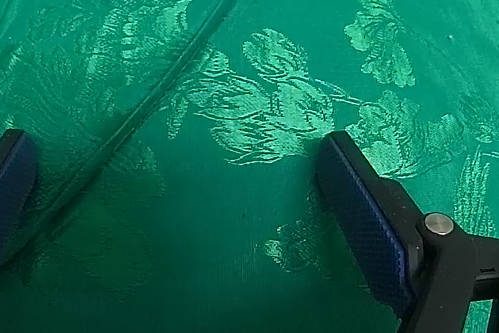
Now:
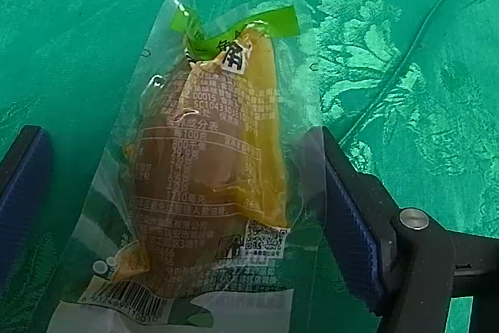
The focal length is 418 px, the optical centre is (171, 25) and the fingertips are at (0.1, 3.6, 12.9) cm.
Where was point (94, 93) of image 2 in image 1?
out of view
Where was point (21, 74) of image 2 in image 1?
out of view
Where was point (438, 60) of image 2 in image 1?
[246, 32]
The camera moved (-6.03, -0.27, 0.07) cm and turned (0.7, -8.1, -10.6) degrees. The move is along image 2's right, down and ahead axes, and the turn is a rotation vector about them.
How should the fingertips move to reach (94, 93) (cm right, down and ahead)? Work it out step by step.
In image 1: out of view, so can't triangulate
Estimated depth ≈ 13.8 cm
Right of the camera = (x - centre x) * depth / focal length = (94 - 171) * 13.8 / 418 = -2.5 cm
Down from the camera = (y - centre y) * depth / focal length = (93 - 25) * 13.8 / 418 = 2.2 cm
Offset = (right, down, depth) - fingertips = (-2.5, 2.2, 13.8) - (0.1, 3.6, 12.9) = (-2.6, -1.4, 0.9) cm
Is that point where the fingertips would close? maybe
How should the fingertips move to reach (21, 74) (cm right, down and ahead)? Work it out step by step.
In image 1: out of view, so can't triangulate
Estimated depth ≈ 14.2 cm
Right of the camera ≈ -5.4 cm
Down from the camera ≈ 1.8 cm
Offset = (right, down, depth) - fingertips = (-5.4, 1.8, 14.2) - (0.1, 3.6, 12.9) = (-5.5, -1.8, 1.3) cm
Is that point where the fingertips would close? no
